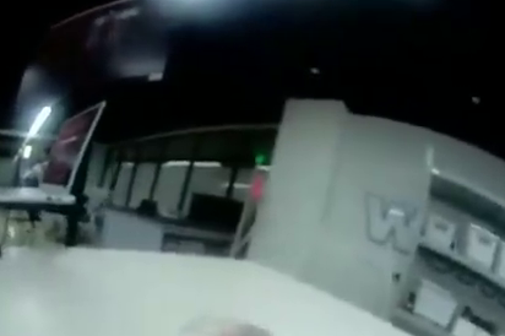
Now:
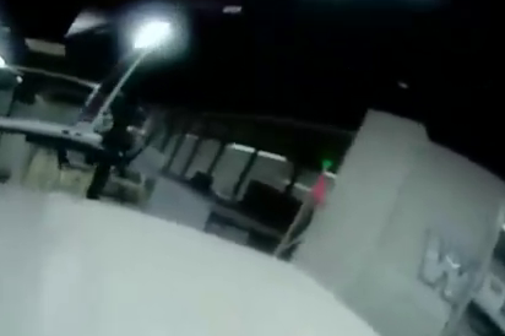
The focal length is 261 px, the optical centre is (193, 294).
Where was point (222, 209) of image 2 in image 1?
[173, 227]
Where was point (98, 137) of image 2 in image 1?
[74, 198]
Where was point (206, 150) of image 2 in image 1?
[144, 174]
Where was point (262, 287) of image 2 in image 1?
[222, 281]
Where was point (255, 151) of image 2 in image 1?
[190, 163]
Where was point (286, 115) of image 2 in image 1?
[212, 123]
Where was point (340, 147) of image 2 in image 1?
[269, 141]
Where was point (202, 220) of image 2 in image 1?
[158, 242]
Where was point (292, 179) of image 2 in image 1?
[230, 181]
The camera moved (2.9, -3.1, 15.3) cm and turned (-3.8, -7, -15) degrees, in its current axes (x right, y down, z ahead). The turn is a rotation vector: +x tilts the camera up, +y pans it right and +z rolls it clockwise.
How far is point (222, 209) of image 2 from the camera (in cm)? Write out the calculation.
In image 1: (173, 227)
Lens distortion: small
Without the rotation = (173, 227) rotated by (3.8, 7, 15) degrees = (225, 209)
Shift in x = 225 − 222 = 3 px, too small to triangulate
Depth ≈ 205.9 cm
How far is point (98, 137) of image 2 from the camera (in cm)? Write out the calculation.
In image 1: (74, 198)
Lens distortion: too large to triangulate
Depth ≈ 38.5 cm
